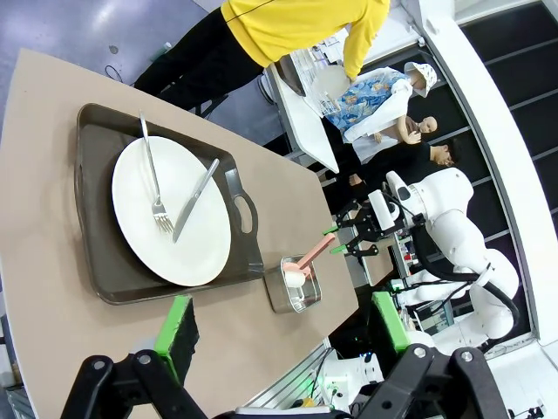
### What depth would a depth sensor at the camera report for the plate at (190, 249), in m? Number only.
0.497

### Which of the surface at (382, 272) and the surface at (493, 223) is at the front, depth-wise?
surface at (382, 272)

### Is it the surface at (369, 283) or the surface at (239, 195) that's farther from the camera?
surface at (369, 283)

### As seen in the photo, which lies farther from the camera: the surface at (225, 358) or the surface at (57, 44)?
surface at (57, 44)

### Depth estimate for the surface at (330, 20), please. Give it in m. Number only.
1.056

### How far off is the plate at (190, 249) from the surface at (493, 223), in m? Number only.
4.577

